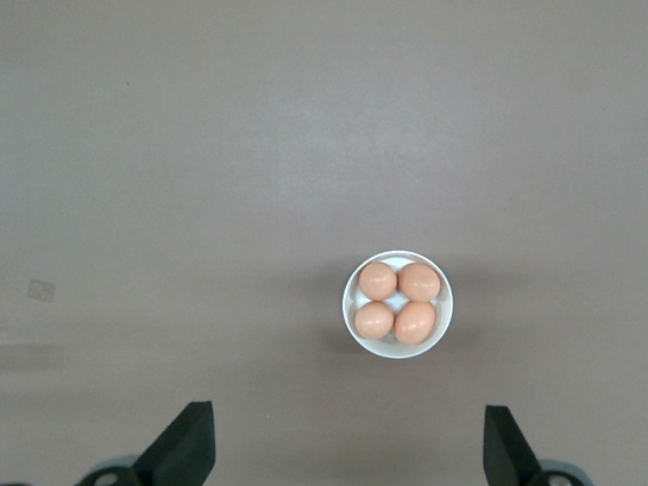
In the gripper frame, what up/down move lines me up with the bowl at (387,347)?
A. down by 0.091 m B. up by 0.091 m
A
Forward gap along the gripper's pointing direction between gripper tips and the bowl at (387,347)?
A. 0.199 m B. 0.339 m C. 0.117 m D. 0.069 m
B
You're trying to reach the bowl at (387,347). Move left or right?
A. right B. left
A
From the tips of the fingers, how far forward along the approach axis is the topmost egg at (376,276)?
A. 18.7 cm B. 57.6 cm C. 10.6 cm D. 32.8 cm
D
